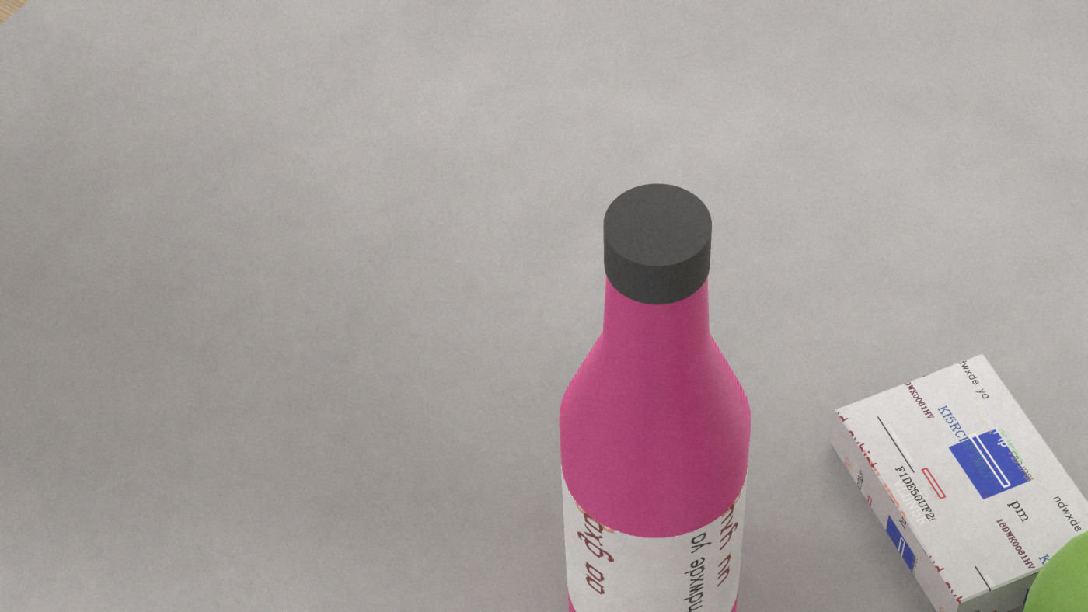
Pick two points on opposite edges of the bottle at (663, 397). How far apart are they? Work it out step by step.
Real size ≈ 5.7 cm
Endpoints: (563, 397), (746, 397)
Size in the image = 746 − 563 = 183 px
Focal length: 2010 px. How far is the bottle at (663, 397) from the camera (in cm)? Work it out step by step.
Depth = focal length × real size / size in the image = 2010 × 5.7 / 183 = 62.6 cm
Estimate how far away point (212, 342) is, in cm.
82.8
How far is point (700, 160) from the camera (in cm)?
88.1
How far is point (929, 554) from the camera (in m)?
0.73
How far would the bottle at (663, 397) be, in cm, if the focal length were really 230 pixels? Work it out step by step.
Depth = focal length × real size / size in the image = 230 × 5.7 / 183 = 7.2 cm
